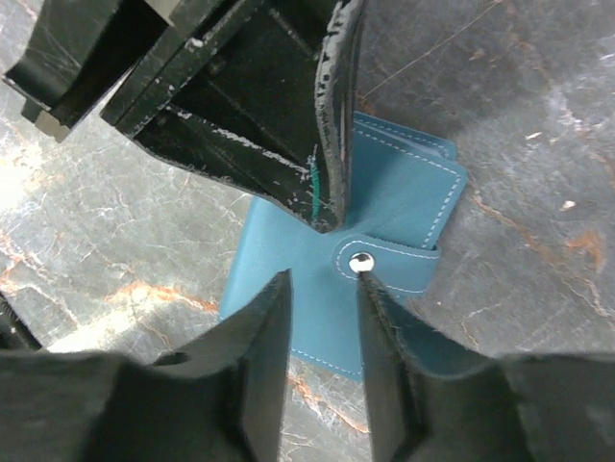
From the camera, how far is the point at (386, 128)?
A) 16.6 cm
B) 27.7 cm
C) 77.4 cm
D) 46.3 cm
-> A)
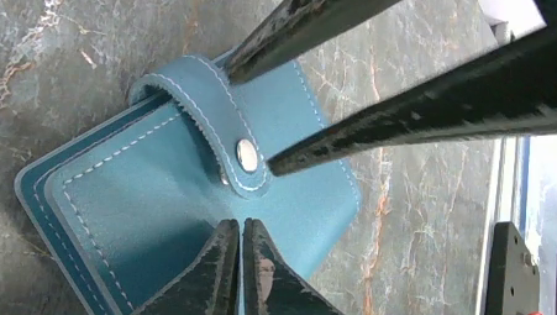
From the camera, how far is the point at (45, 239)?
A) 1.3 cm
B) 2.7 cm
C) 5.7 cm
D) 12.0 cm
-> D)
